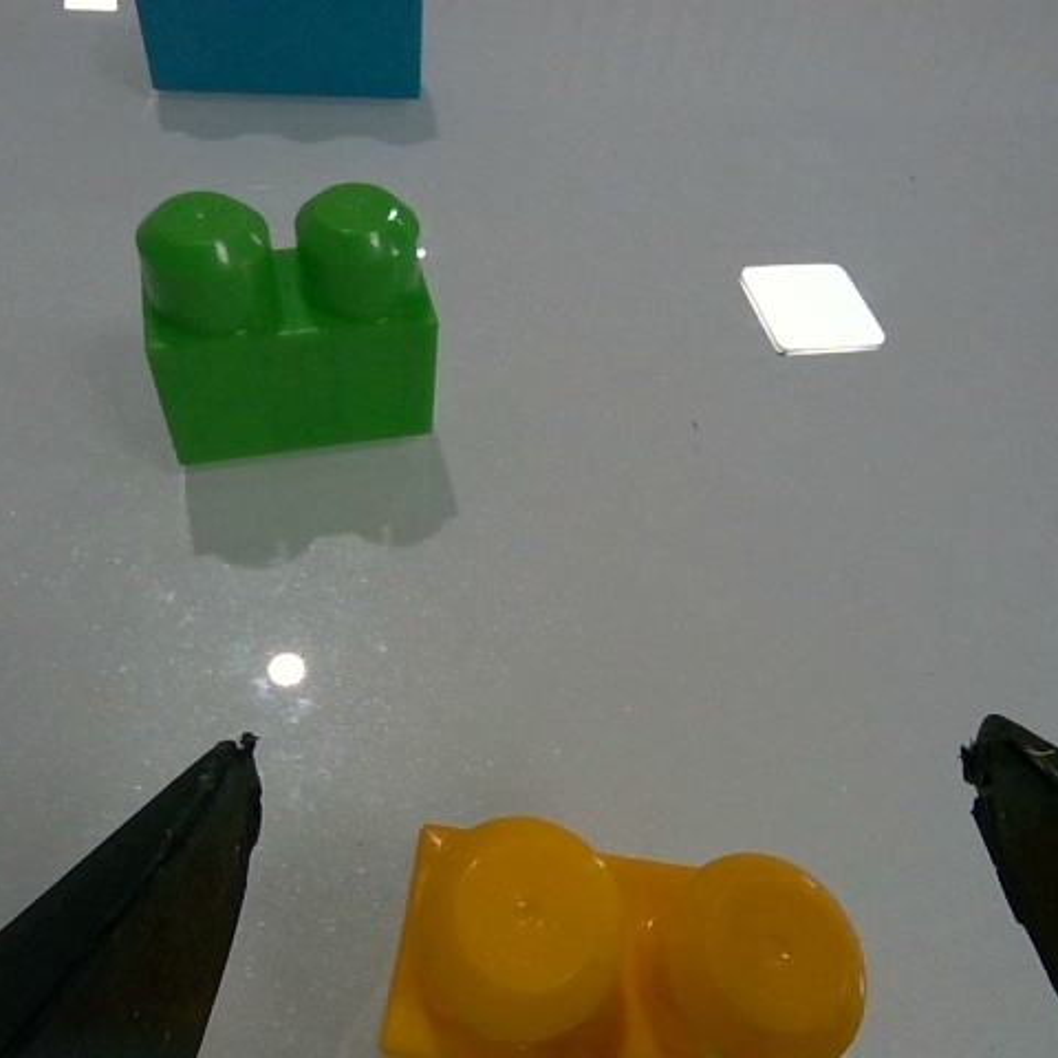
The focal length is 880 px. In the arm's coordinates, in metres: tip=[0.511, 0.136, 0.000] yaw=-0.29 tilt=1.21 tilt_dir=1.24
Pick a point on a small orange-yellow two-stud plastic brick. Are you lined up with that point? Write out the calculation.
Small orange-yellow two-stud plastic brick: pixel (624, 951)
Going straight down, the gripper lands at: (553, 803)
Offset right in the image ≈ 0.010 m
Offset up in the image ≈ -0.017 m
Image right, in the arm's axes = (cos(yaw), sin(yaw)) = (cos(-0.29), sin(-0.29)) = (0.958, -0.286)
Image up, in the arm's axes = (-sin(yaw), cos(yaw)) = (0.286, 0.958)
Move = offset right × image right + offset up × image up = 0.010 × (0.958, -0.286) + (-0.017) × (0.286, 0.958) = (0.005, -0.019) m
Goal = tip + move = (0.511, 0.136) + (0.005, -0.019) = (0.516, 0.117) m
Length of the move = √(0.005² + (-0.019)²) = 0.01965 m
Lined up (within 0.02 m)? 0.01965 < 0.02, so yes
